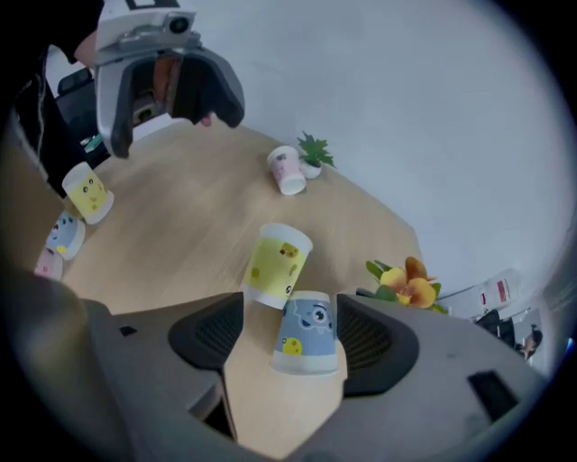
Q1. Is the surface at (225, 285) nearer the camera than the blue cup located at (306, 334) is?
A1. Nope

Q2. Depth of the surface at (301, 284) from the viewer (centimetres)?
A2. Maybe 19.9 cm.

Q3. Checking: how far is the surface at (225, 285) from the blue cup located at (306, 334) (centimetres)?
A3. About 11.6 cm, straight-line.

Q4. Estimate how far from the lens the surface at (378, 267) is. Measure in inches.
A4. Looks like 5.8 in.

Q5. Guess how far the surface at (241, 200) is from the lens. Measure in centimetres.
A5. About 24.0 cm from the camera.

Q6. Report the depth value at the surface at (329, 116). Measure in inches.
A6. Depth: 14.1 in.

